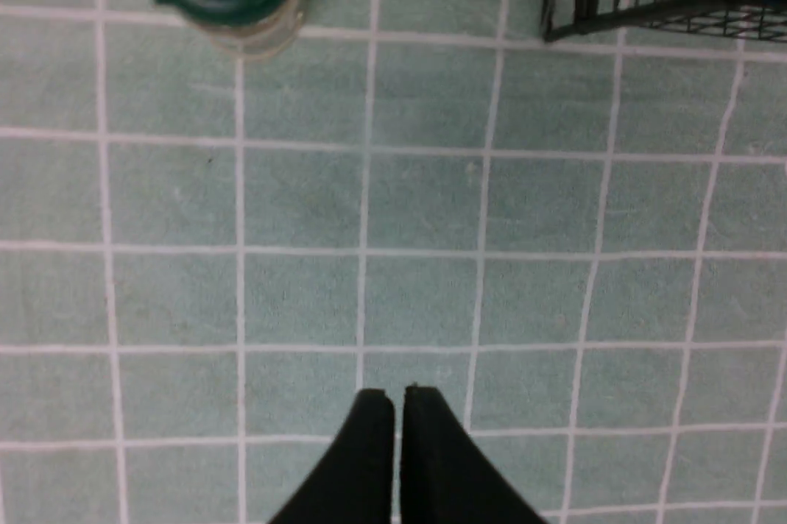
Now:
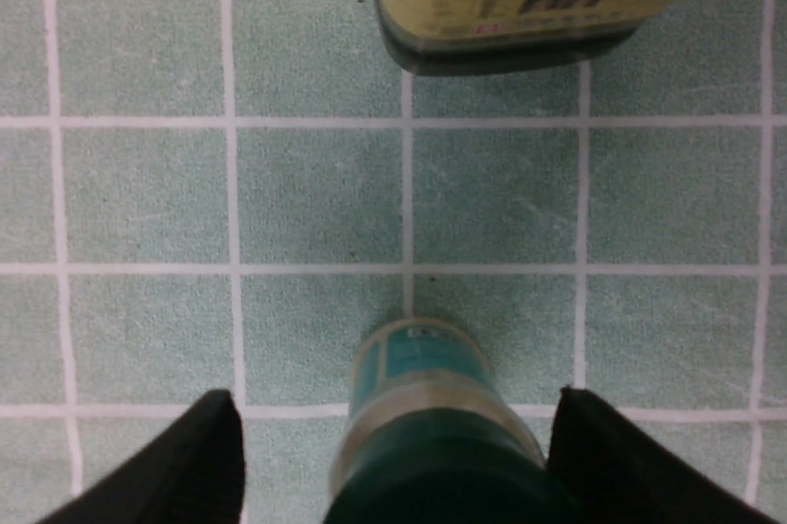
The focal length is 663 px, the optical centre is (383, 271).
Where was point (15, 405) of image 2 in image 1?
out of view
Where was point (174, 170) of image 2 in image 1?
out of view
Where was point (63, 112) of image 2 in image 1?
out of view
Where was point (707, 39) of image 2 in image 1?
out of view
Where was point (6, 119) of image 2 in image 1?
out of view
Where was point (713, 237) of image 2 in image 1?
out of view
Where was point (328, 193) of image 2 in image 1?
out of view
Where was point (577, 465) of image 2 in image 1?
on the gripper
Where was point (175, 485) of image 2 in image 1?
on the gripper
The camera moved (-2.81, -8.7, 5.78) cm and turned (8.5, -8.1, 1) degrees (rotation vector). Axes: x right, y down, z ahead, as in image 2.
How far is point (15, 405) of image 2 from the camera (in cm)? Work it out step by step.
In image 1: out of view, so can't triangulate
Depth ~ 19.7 cm
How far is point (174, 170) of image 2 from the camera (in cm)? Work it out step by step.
In image 1: out of view, so can't triangulate
Depth ~ 19.1 cm
